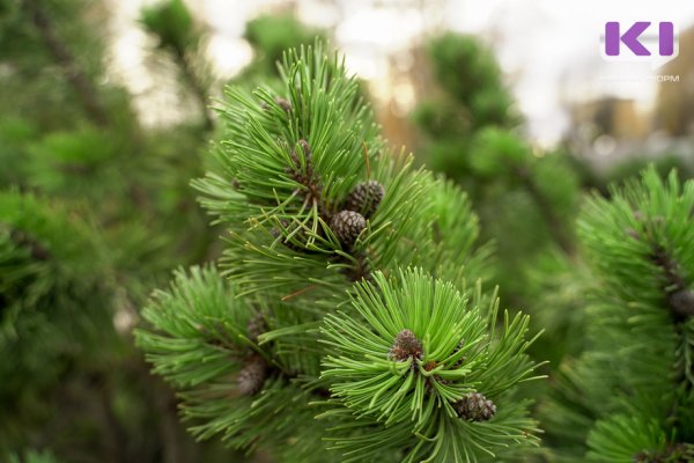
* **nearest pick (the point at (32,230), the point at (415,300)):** point at (415,300)
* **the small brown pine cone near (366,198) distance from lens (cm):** 51
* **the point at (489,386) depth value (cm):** 49
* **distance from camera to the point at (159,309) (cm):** 54
